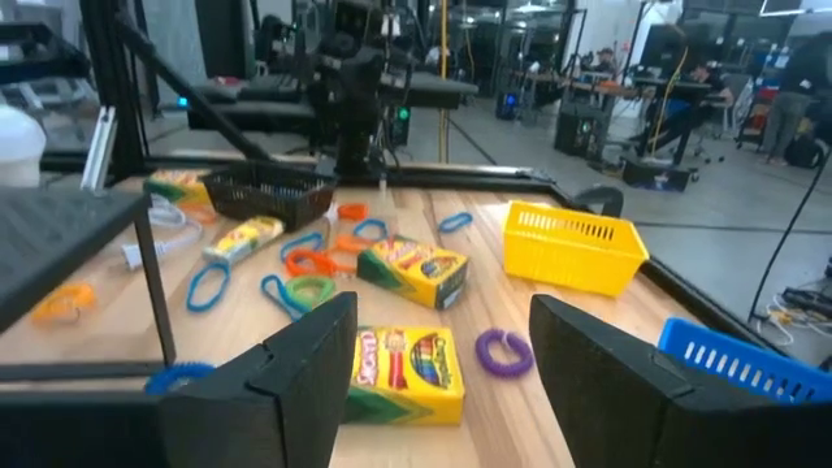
1. Which direction along the image's vertical axis must the gripper shift to point at the box at <406, 385>?
[A] up
[B] down
B
2. Find: distance between gripper tips and the purple coil.
[A] 24.7 centimetres
[B] 52.2 centimetres
A
3. Which way must you shift to be aligned with the box at <406, 385>: left or right?
[A] right
[B] left
B
4. If the hand keeps moving straight where it points, how far until the fingertips are level with the box at <406, 385>?
[A] 25.2 centimetres
[B] 13.1 centimetres
[C] 6.8 centimetres
[D] 3.6 centimetres
B
